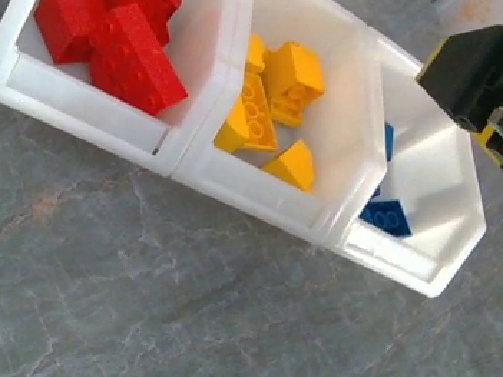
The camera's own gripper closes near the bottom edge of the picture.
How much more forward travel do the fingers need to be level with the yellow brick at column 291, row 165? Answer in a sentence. Only counting the approach direction, the yellow brick at column 291, row 165 is forward of the fingertip plane by 283 millimeters.
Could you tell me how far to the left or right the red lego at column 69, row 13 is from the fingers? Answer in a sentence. The horizontal offset in the image from the tool tip to the red lego at column 69, row 13 is 102 millimeters to the left.
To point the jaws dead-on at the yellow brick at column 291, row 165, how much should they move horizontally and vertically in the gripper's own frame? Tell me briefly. It's 38 millimeters to the right and 109 millimeters down.
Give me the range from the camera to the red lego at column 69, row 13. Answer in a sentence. In this image, the depth of the red lego at column 69, row 13 is roughly 339 millimeters.
